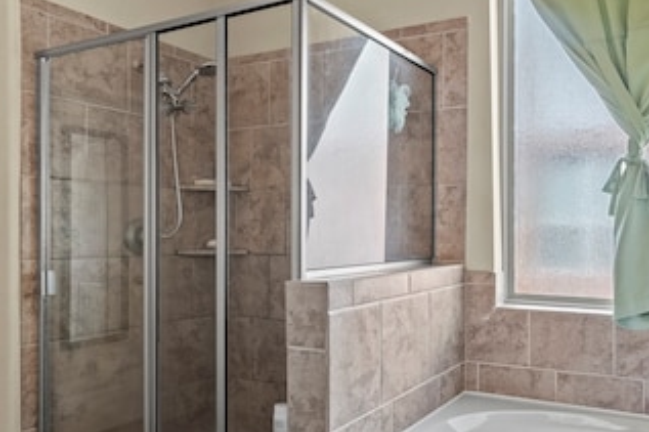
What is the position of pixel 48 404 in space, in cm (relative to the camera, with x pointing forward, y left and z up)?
(253, 106, -76)

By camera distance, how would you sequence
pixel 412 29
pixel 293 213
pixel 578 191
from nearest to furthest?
pixel 293 213 < pixel 578 191 < pixel 412 29

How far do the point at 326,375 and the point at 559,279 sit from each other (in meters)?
1.07

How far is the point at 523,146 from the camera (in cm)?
217

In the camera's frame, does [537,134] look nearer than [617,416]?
No

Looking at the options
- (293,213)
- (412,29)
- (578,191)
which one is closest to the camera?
(293,213)

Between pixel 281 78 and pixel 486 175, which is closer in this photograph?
pixel 281 78

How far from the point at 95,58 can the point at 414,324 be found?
1609mm

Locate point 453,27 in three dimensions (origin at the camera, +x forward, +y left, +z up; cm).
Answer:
(227, -54, 78)

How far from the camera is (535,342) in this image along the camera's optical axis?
2.03 meters

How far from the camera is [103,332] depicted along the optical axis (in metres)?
2.43

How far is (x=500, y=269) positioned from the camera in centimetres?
216

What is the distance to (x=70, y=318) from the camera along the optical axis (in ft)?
8.23

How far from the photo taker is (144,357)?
224cm

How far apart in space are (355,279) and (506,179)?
916 millimetres

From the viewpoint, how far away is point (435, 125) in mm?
2307

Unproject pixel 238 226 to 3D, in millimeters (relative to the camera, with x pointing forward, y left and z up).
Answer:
(1928, 254, -37)

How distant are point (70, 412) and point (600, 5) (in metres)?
2.61

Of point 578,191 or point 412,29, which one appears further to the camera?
point 412,29

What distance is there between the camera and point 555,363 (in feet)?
6.49

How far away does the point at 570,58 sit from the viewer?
6.70 feet

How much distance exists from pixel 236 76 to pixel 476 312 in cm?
124

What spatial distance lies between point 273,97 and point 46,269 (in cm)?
131
